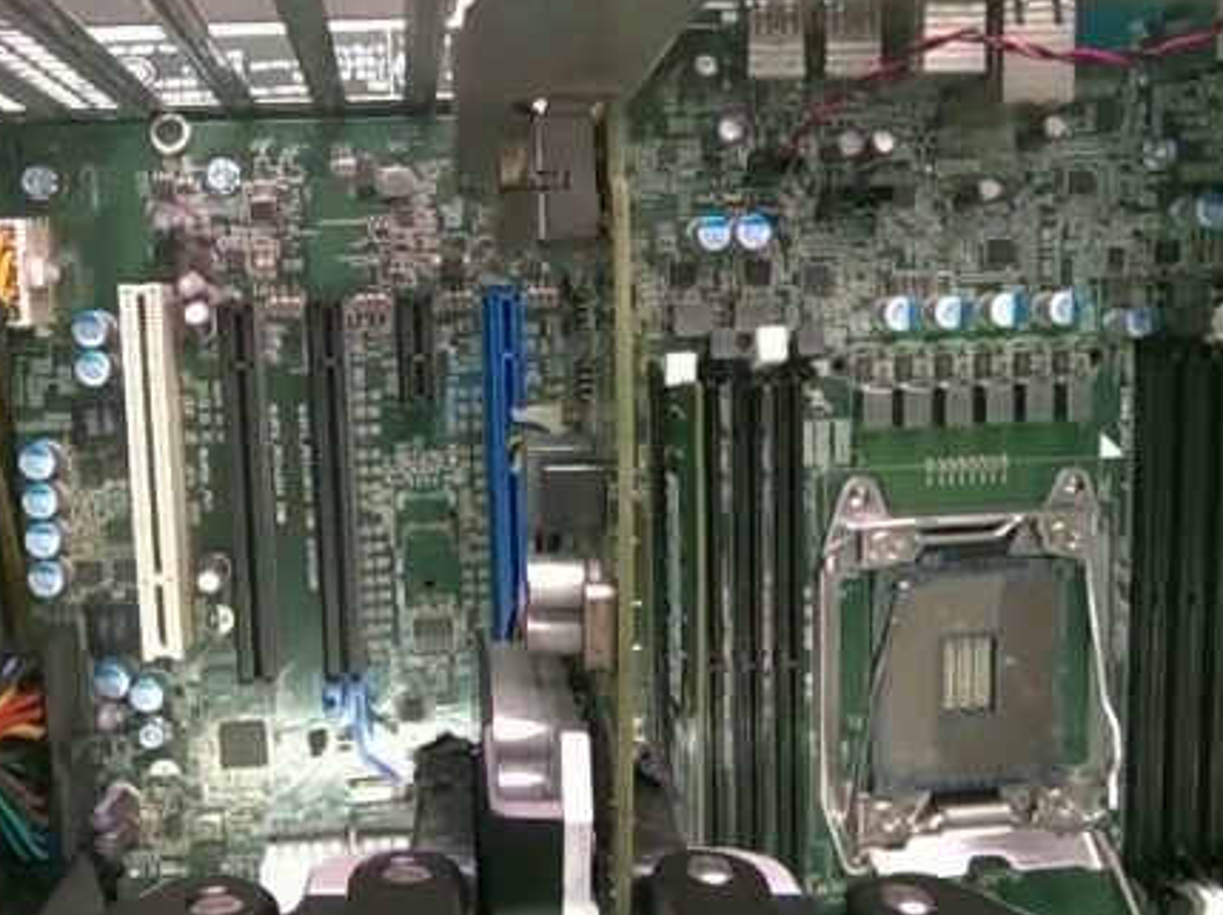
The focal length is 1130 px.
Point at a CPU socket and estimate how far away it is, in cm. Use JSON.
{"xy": [959, 628], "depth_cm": 28.1}
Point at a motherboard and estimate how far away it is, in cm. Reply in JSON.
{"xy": [967, 391], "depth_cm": 27.0}
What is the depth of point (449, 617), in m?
0.27
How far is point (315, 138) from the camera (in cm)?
26.1
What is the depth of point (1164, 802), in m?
0.29
